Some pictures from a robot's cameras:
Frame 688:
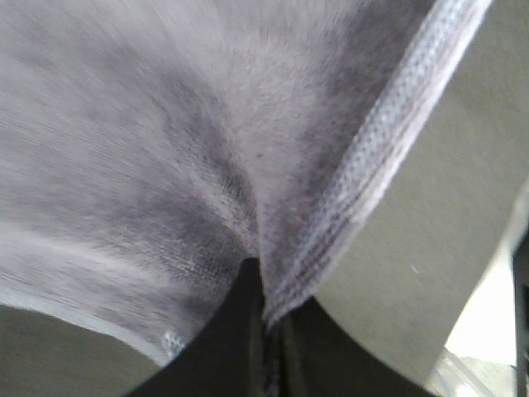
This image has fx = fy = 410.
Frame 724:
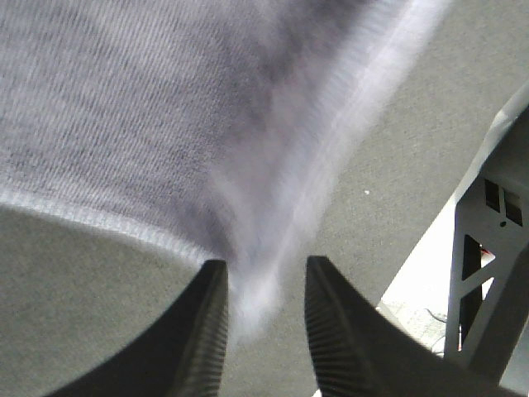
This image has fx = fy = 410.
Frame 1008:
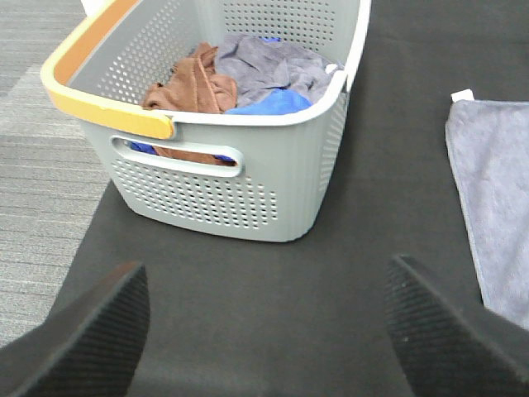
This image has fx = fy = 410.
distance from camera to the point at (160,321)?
40.0 cm
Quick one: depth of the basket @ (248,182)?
36.0 cm
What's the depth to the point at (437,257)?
42.6 cm
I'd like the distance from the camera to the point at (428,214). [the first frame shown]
22.6 cm
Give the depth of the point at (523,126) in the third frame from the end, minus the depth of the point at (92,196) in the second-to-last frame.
7.2 cm
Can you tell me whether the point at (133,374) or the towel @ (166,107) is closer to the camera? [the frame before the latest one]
The point at (133,374)
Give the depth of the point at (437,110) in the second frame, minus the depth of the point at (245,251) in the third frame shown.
-25.5 cm
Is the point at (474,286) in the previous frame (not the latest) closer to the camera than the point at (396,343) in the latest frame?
No
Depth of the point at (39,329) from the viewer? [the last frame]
8.1 cm
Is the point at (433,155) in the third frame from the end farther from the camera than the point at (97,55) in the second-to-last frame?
Yes
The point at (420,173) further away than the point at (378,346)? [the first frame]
No
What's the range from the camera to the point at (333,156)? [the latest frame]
46.9 cm
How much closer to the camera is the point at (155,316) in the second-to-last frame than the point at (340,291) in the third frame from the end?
3.8 cm
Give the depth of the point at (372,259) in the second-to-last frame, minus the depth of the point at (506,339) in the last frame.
14.7 cm
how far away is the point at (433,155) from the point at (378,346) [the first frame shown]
11.9 cm
